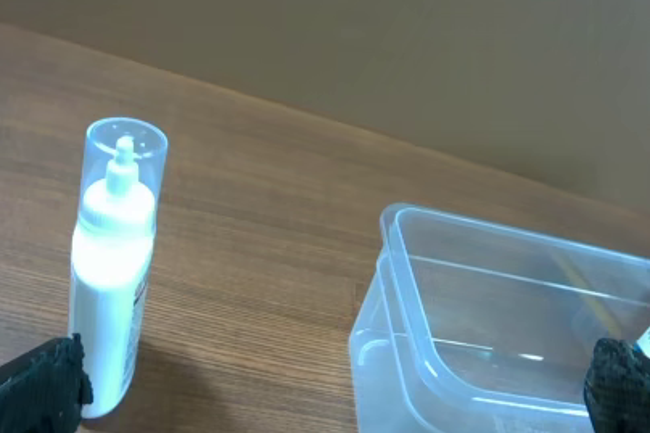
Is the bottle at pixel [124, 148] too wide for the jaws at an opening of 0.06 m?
No.
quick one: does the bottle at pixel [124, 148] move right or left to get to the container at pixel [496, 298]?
Right.
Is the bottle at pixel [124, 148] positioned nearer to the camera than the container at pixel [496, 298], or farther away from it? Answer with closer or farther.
Closer.
